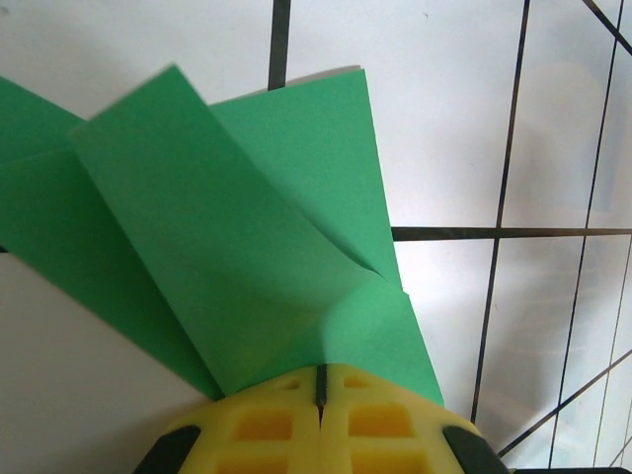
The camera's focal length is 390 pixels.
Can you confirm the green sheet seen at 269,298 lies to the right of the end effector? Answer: No.
